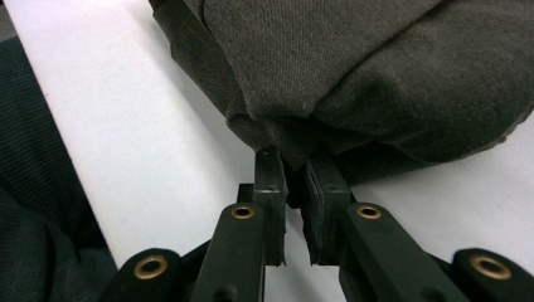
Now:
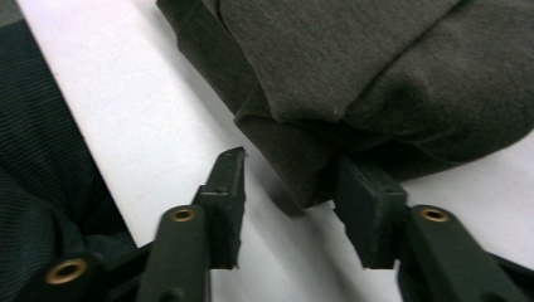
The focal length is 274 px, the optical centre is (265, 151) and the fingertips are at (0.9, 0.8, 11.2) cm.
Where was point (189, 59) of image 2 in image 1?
[182, 67]
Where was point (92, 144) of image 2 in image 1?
[79, 166]
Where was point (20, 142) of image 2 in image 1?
[16, 157]
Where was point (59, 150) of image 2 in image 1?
[54, 163]
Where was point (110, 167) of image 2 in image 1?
[95, 190]
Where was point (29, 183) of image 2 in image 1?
[24, 196]
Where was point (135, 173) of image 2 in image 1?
[120, 195]
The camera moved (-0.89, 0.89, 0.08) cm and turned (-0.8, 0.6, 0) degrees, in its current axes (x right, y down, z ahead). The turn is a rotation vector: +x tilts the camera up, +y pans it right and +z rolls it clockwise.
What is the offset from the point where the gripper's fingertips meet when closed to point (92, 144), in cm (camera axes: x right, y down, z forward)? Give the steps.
Match in image 1: (79, 166)
Lens distortion: small
With the camera's turn undone = (79, 166) rotated by (0.8, -0.6, 0) degrees = (75, 162)
Disparity in y = 162 - 144 = 18 px
Pixels from centre = 162 - 151 = 11 px
Depth = (focal length · move down - pixels from centre · move ahead) / disparity = (274 · 0.89 - 11 · 0.08) / 18 = (243.86 - 0.88) / 18 = 242.98 / 18 = 13.5 cm
Right of the camera = (x - centre x) · depth / focal length = (92 - 265) · 13.5 / 274 = -8.5 cm
Down from the camera = (y - centre y) · depth / focal length = (144 - 151) · 13.5 / 274 = -0.3 cm
Offset = (right, down, depth) - fingertips = (-8.5, -0.3, 13.5) - (0.9, 0.8, 11.2) = (-9.4, -1.1, 2.3) cm
Between the fingers? no
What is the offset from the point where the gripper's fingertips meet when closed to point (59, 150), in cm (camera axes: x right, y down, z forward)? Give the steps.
Match in image 1: (54, 163)
Lens distortion: small
With the camera's turn undone = (54, 163) rotated by (0.8, -0.6, 0) degrees = (50, 159)
Disparity in x = 50 - 59 = -9 px, too small to triangulate
Estimated depth ≈ 24.9 cm
Right of the camera ≈ -18.9 cm
Down from the camera ≈ -0.1 cm
Offset = (right, down, depth) - fingertips = (-18.9, -0.1, 24.9) - (0.9, 0.8, 11.2) = (-19.8, -0.9, 13.7) cm
Between the fingers? no
